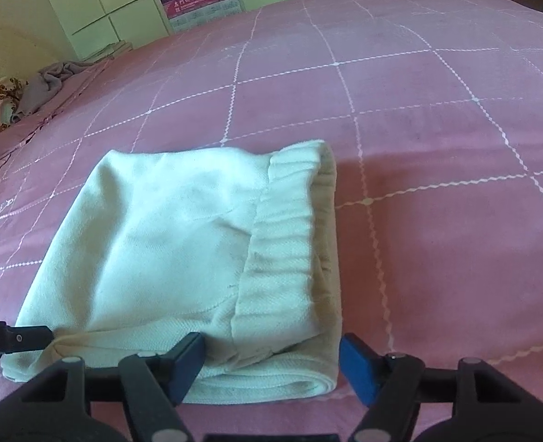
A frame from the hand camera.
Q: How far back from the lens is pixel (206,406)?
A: Roughly 17.4 cm
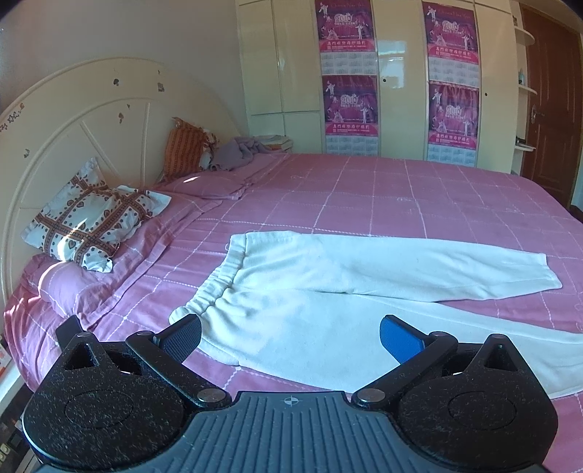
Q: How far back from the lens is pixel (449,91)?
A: Roughly 140.2 cm
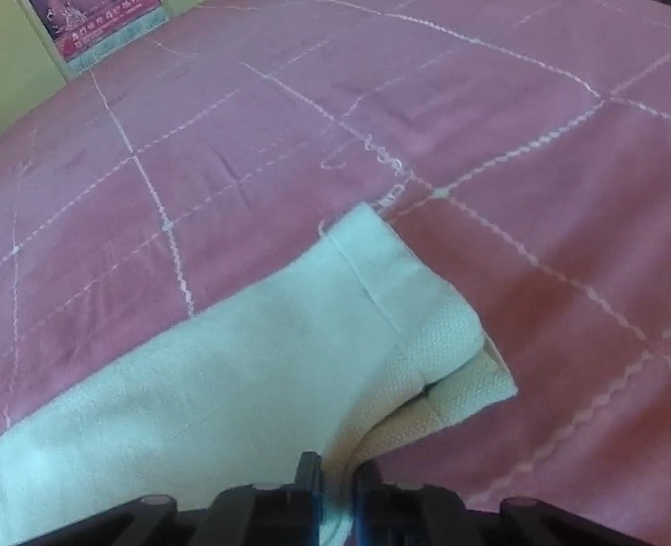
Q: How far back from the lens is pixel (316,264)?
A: Roughly 23.8 cm
